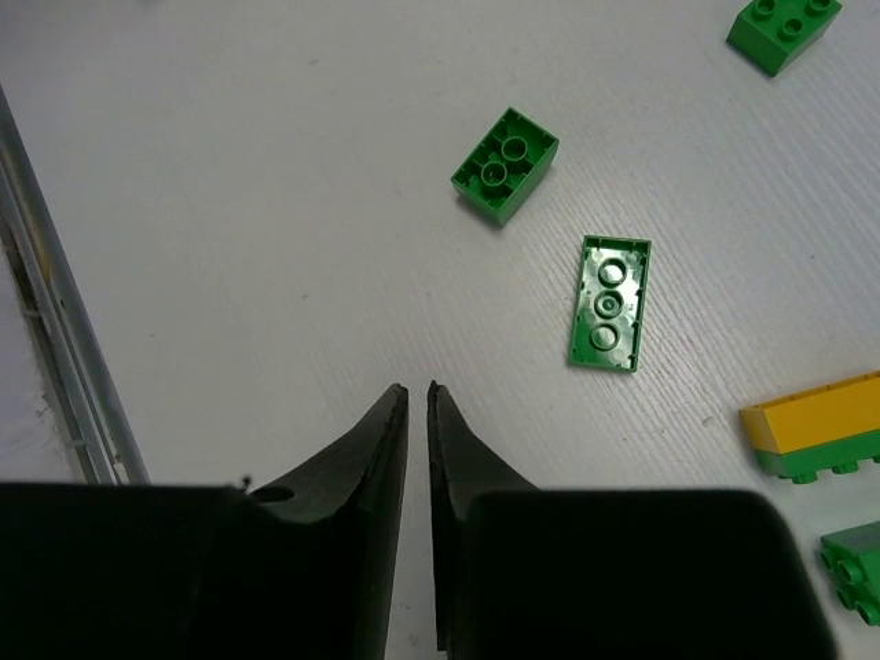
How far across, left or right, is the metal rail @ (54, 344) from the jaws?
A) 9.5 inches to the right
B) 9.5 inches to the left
B
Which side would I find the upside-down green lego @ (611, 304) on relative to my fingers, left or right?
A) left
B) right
B
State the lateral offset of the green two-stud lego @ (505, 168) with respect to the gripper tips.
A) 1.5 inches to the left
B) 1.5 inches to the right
B
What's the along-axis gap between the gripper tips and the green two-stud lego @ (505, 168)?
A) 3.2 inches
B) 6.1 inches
B
